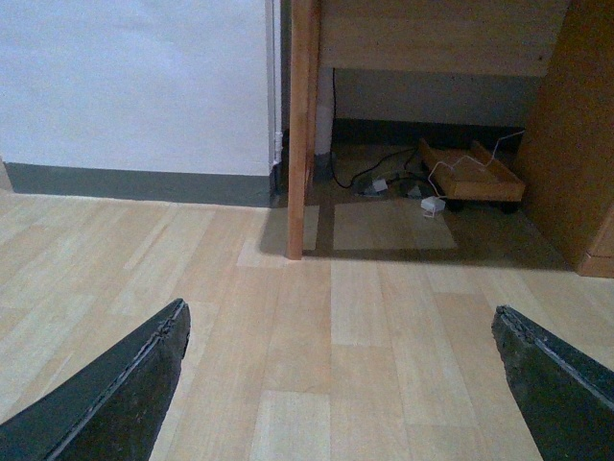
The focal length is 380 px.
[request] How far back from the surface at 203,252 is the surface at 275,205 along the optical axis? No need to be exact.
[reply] 25 cm
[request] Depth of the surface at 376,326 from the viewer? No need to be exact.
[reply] 81 cm
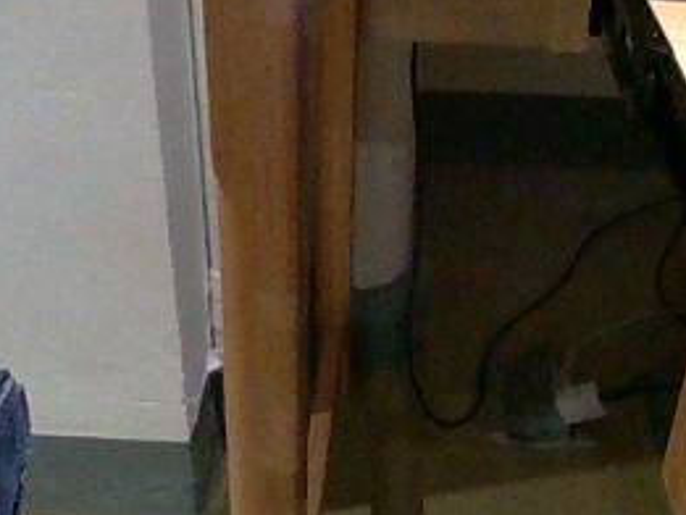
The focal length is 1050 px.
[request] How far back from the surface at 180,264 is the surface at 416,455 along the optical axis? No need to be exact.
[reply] 21 cm
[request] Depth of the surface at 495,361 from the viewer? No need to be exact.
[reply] 116 cm
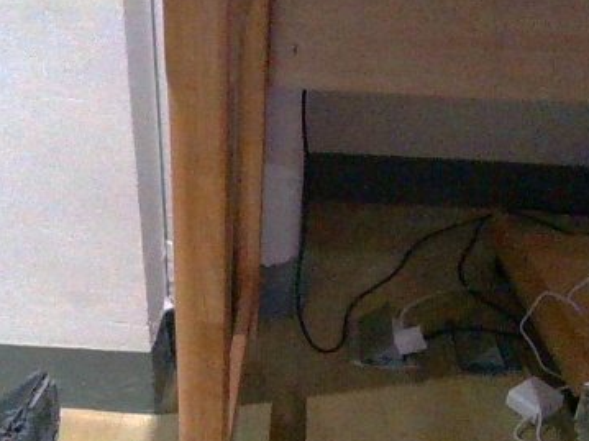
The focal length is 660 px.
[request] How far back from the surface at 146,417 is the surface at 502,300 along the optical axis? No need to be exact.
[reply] 31 cm
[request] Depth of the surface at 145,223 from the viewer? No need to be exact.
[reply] 77 cm
